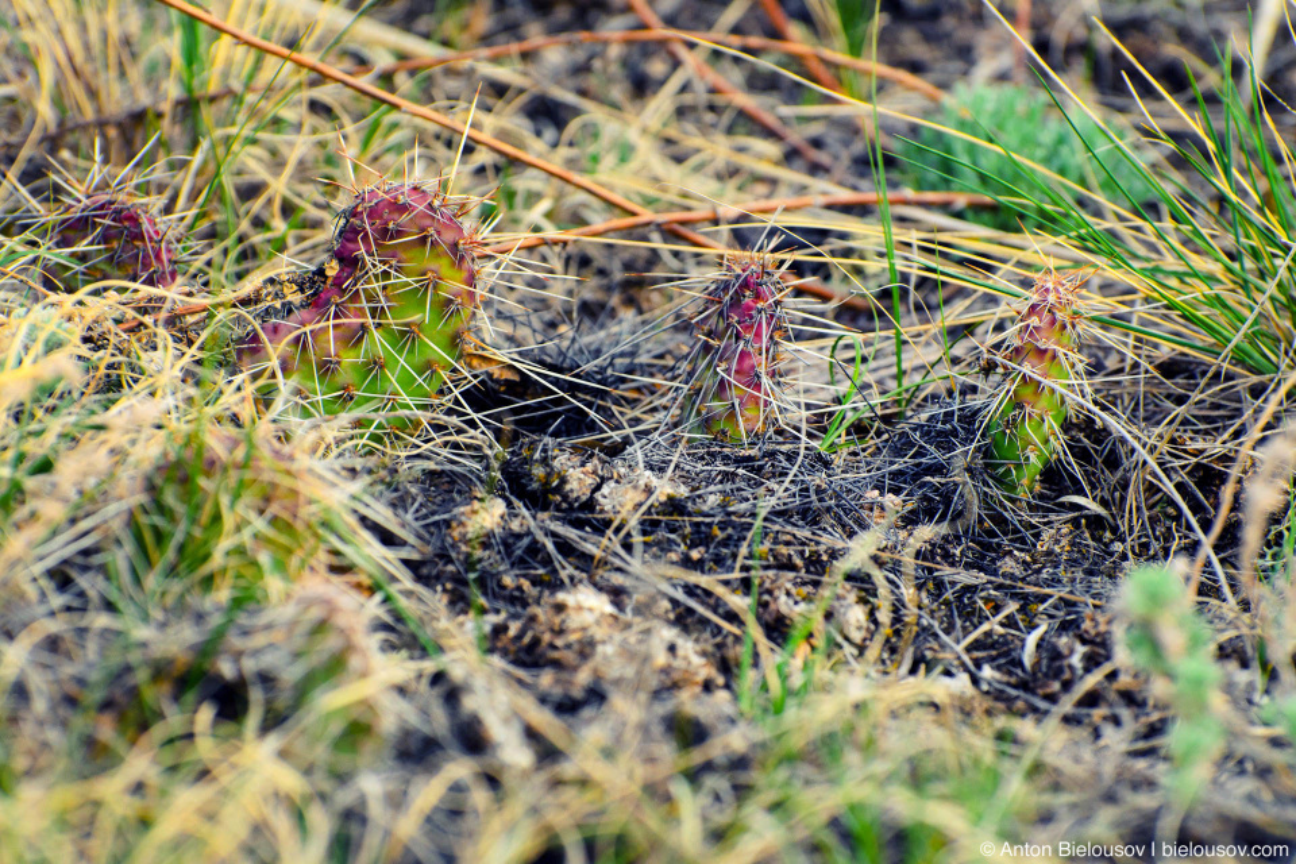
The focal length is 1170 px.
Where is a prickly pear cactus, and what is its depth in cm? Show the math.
Location: (378, 307)
Edges: (311, 404), (456, 201)
Size in the image = sqrt((456 - 311)**2 + (404 - 201)**2) = 249 px
Real size ~ 6.9 cm
Depth = focal length * real size / size in the image = 1170 * 6.9 / 249 = 32.4 cm
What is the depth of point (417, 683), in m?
0.26
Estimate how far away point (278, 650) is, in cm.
25.1
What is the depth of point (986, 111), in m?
0.46
